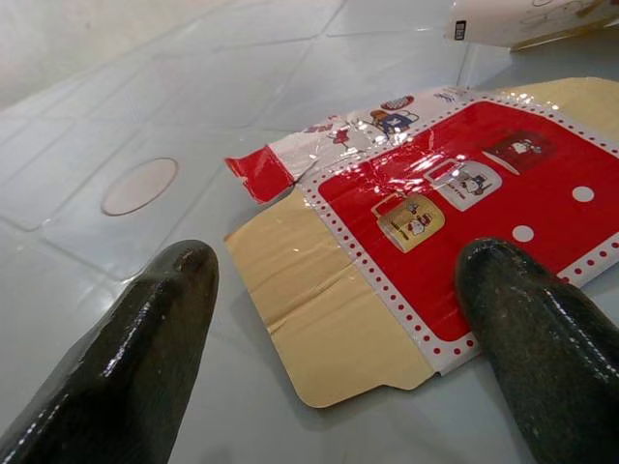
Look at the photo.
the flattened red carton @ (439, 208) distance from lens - 5 in
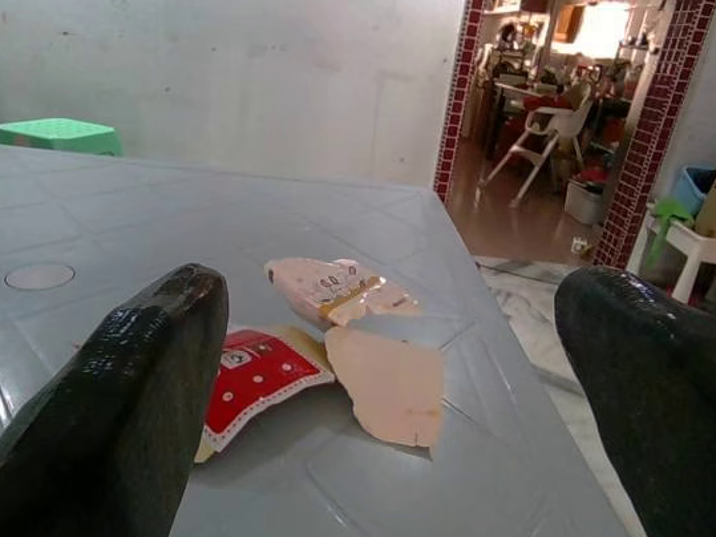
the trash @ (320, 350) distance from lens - 14 in
